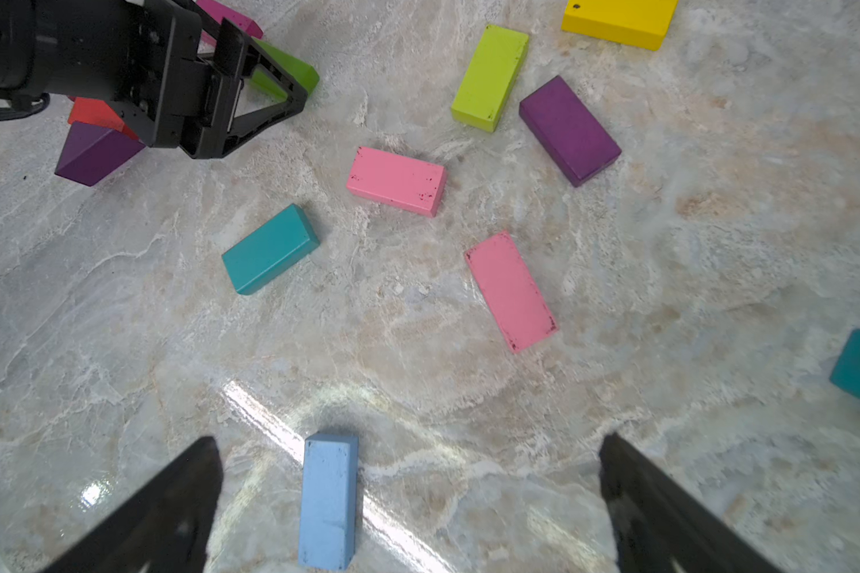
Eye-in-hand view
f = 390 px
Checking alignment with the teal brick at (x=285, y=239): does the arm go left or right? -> left
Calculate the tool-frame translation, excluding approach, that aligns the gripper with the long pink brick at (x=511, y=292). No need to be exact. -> right by 5 cm, down by 4 cm
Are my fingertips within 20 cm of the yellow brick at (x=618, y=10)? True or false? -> false
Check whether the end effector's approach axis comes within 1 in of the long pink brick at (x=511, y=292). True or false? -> false
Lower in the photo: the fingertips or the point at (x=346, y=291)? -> the fingertips
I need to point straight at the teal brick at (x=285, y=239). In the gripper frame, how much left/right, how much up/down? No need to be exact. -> left by 9 cm, down by 3 cm
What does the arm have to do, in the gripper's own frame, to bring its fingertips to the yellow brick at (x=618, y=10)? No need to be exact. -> right by 12 cm, up by 10 cm, forward by 21 cm
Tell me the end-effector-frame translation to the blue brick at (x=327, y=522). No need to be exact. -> left by 5 cm, down by 14 cm, forward by 6 cm
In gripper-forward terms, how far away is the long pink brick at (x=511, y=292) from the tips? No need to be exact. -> 12 cm
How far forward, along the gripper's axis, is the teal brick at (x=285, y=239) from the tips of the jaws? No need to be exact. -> 16 cm
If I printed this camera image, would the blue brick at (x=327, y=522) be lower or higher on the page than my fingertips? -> lower
